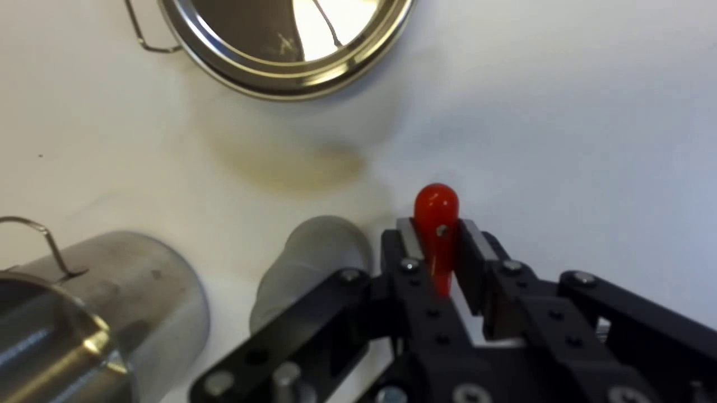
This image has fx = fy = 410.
point (x=514, y=38) camera distance: 7 inches.
lens-to-point (x=491, y=136) distance: 8 inches.
point (x=47, y=21) camera range: 8 inches.
depth at point (x=641, y=119): 7 inches.
point (x=391, y=130) depth from viewpoint: 8 inches.
point (x=484, y=322) depth beyond point (x=648, y=318): 1 inch.
straight-line distance point (x=514, y=38) to point (x=391, y=130): 3 inches.
